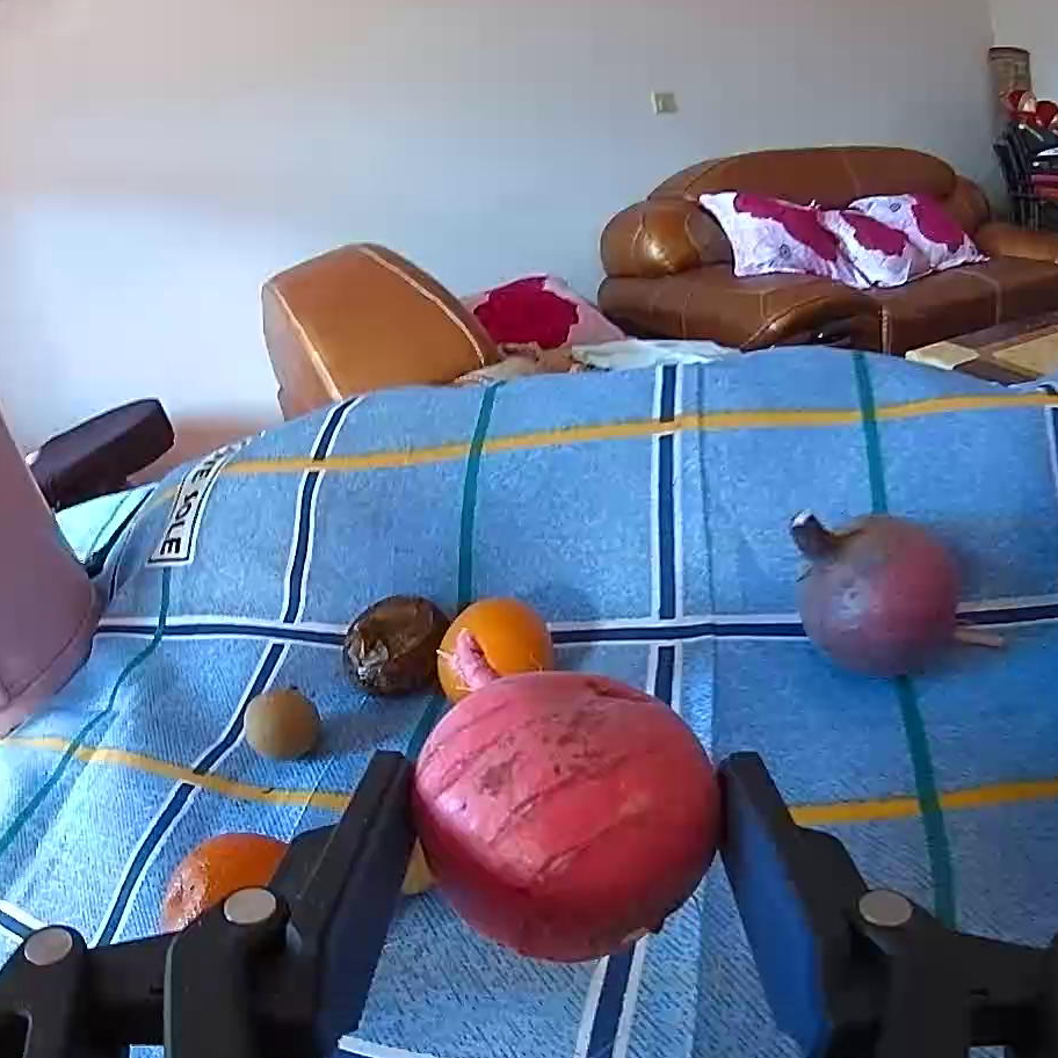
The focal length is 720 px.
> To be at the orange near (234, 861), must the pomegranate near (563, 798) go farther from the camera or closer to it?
farther
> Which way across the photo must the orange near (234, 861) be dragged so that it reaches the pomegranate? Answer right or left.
right
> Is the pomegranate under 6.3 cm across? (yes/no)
yes
